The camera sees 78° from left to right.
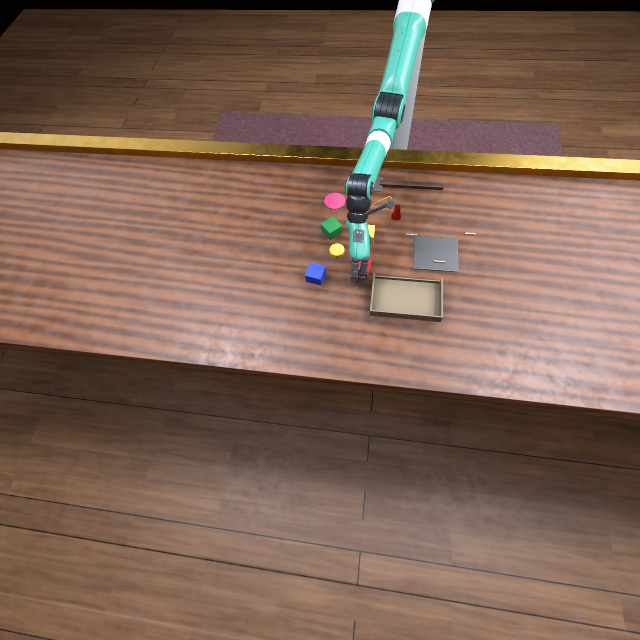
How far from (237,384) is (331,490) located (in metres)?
0.750

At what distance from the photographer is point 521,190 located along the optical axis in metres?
1.482

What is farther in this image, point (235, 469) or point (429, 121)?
point (429, 121)

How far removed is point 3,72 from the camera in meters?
3.729

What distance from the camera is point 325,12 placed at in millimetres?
3855

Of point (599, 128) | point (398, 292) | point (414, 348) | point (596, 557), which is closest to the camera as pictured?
point (414, 348)

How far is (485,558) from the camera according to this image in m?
1.770

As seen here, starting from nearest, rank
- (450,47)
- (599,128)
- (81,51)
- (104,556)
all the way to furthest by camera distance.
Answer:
(104,556) → (599,128) → (450,47) → (81,51)

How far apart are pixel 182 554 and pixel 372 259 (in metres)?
1.611

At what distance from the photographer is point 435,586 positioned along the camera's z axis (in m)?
1.735

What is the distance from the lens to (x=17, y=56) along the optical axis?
383.8 cm

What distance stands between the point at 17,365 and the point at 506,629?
2.842 metres

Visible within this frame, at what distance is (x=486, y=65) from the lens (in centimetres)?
333.7

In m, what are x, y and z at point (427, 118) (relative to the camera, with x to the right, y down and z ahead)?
(0.836, -1.567, 3.087)

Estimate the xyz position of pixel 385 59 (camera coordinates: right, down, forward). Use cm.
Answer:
(57.1, -227.0, 345.9)

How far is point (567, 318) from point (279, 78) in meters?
3.224

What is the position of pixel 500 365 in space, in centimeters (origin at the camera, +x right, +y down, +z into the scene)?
(53.9, 13.6, 118.5)

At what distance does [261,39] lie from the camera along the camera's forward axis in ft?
12.185

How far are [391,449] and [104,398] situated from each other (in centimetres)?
159.3

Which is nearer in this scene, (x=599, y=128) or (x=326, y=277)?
(x=326, y=277)

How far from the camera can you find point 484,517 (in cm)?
184.2

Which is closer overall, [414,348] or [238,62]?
[414,348]

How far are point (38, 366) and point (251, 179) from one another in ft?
5.818
